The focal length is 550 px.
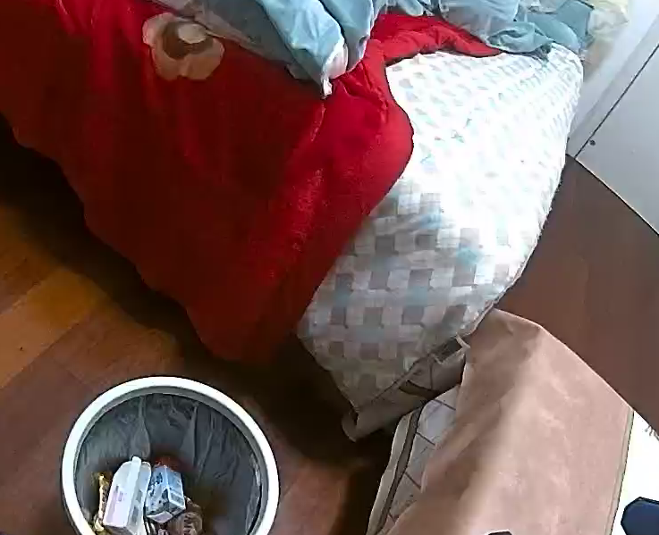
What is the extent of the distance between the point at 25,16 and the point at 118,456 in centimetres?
75.1

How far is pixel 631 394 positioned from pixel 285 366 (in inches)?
45.78

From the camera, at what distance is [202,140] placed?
73.9 cm

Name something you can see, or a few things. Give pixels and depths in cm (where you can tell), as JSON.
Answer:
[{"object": "bed", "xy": [464, 200], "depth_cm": 71.0}, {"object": "red blanket", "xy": [170, 129], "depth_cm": 74.4}, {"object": "white round trash bin", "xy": [89, 513]}, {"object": "pink-brown cover", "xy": [489, 521], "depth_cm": 46.7}]

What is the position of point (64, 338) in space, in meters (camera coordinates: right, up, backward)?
(-0.456, -0.113, -0.866)

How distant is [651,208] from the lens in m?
2.44

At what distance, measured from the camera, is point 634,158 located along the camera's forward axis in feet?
7.75

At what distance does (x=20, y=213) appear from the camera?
100.9cm

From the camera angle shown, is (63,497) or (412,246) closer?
(63,497)

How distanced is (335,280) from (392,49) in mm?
538

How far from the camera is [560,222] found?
77.45 inches

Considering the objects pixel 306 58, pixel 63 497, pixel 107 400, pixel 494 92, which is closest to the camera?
pixel 63 497

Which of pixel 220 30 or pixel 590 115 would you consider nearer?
pixel 220 30

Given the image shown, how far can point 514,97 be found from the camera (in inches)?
46.03

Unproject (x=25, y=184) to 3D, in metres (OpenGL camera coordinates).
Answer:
(-0.649, 0.209, -1.064)

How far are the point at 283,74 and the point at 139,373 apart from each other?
543 mm

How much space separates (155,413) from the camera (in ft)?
2.04

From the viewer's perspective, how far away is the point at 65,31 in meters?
0.75
